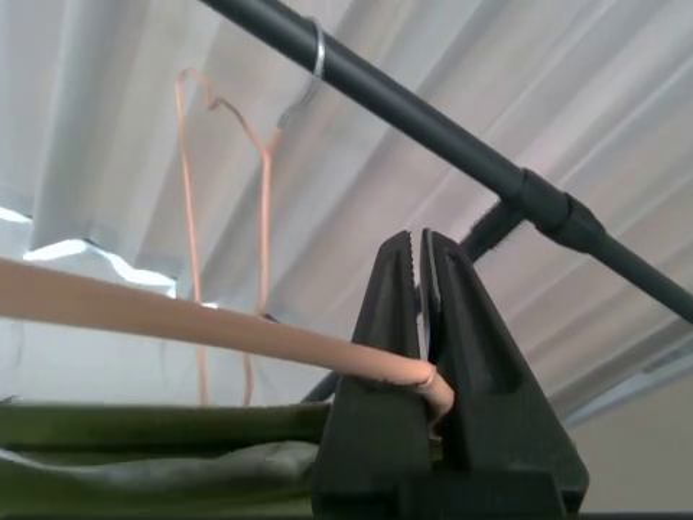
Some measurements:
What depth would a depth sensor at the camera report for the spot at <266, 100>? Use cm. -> around 103.0 cm
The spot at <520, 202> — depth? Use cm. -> around 33.6 cm
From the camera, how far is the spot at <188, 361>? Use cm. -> around 133.9 cm
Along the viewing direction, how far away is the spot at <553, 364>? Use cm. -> around 150.3 cm
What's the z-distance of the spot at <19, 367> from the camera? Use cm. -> around 110.9 cm
